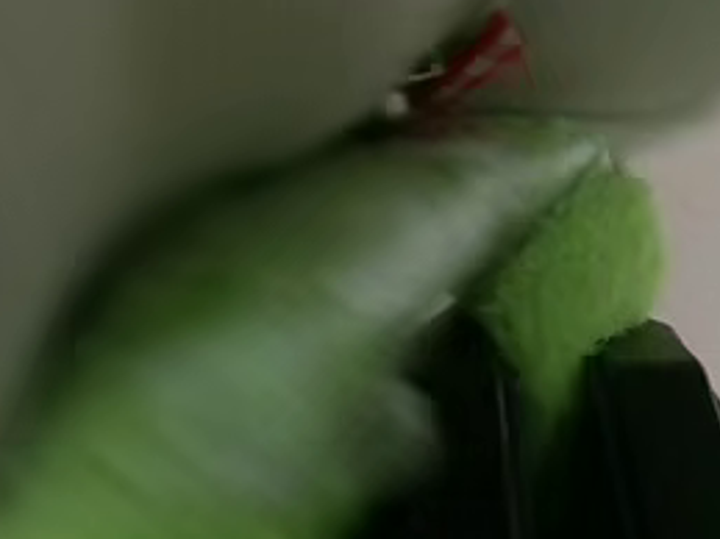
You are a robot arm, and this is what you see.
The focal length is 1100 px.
[request] What's the depth to point (x=68, y=507)? Tell me briefly.
[reply] 70 mm.
[request] I'd like the distance from the camera to point (x=498, y=457). Tell me briefly.
[reply] That's 70 mm.
[request] Based on this photo, what's the distance between point (x=632, y=287) and point (x=379, y=265)? Tell me briefly.
[reply] I get 22 mm.
